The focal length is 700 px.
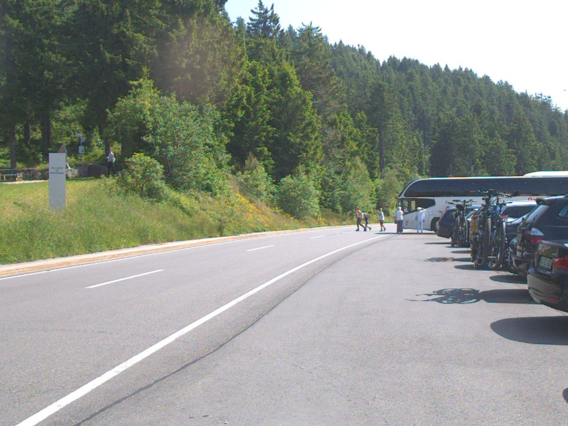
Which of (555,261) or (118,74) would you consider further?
(118,74)

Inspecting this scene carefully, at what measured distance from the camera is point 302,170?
69.7m

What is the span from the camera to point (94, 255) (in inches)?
971

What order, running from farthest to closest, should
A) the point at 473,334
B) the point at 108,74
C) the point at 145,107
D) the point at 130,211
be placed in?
the point at 108,74 > the point at 145,107 > the point at 130,211 > the point at 473,334

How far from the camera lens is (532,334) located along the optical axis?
8094mm

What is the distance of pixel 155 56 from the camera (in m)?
51.0

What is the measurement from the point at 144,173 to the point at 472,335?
32.3 meters

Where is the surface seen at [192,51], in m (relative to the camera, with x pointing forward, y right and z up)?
(52.46, -6.78, 11.43)

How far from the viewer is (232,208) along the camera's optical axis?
49442 millimetres

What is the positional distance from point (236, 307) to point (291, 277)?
4.23m

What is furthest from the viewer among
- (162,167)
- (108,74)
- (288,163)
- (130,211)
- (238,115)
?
(288,163)

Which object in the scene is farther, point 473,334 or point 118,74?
point 118,74

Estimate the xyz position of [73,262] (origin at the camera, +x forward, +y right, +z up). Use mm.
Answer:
(21198, -6253, -1393)

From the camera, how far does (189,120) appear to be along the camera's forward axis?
4478 centimetres

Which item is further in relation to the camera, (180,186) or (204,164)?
(204,164)

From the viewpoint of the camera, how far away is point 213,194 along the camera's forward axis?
49.5 meters

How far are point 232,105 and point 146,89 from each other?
711 inches

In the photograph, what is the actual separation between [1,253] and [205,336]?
15.7 metres

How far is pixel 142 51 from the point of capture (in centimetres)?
5000

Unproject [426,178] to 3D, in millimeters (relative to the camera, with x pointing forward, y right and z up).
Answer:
(44820, 9116, 2145)

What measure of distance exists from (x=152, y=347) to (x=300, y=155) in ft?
209

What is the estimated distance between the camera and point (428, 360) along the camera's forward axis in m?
6.87

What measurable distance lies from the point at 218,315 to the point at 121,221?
23.0 m
